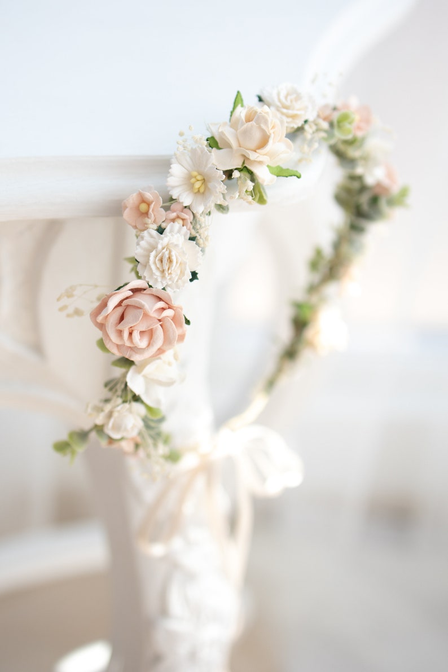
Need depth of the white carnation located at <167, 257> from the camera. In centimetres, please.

I'd estimate 34.8 centimeters.

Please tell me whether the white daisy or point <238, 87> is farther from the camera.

Point <238, 87> is deeper.

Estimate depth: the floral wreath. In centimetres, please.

The camera is 35.5 centimeters from the floral wreath.

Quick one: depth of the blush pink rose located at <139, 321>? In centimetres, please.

Estimated at 34.6 centimeters.

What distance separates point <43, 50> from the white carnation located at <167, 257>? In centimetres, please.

The distance is about 12.0 centimeters.

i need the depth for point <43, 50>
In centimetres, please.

Close to 39.8 centimeters.

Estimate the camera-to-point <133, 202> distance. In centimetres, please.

I'd estimate 35.1 centimeters.

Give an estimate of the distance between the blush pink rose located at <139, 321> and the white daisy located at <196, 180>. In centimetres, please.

About 5.9 centimeters.

